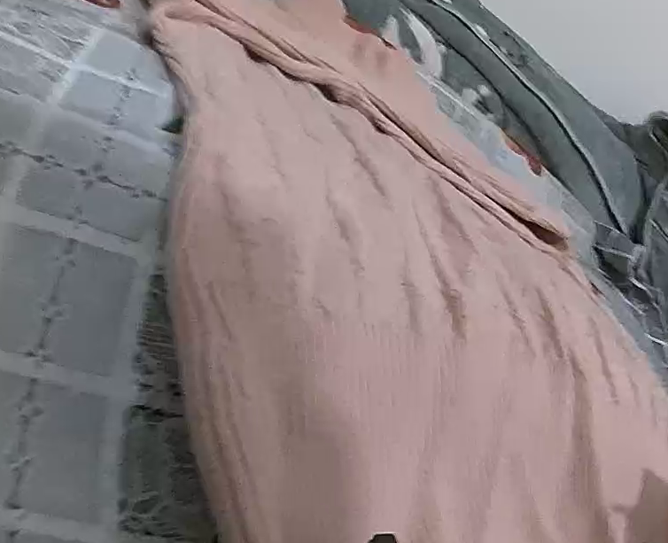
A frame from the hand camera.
Question: The surface at (534, 221) — depth? Roughly is fine. Tell me briefly.
Answer: Maybe 0.42 metres.

Question: So how far is the surface at (534, 221) from the surface at (486, 497)? Roughly is fine. Tell me briefly.
Answer: Looks like 0.31 metres.

Question: Are the camera and the surface at (467, 204) separated by more than 0.79 metres? Answer yes or no.
Answer: No.

Question: Which is closer to where the photo was taken from, the surface at (486, 497) or the surface at (368, 514)? Tell me briefly.
Answer: Closer: the surface at (368, 514)

Question: quick q: the surface at (262, 477) under 0.2 metres from the cam? Answer yes or no.
Answer: Yes.

Question: Looking at this photo, what's the depth of the surface at (330, 352)? Roughly is fine. Tell me briefly.
Answer: Somewhere near 0.15 metres.

Question: How far from the camera would you say the surface at (503, 516) is? Roughly is fine. Tell me briefly.
Answer: The surface at (503, 516) sits about 0.17 metres away.

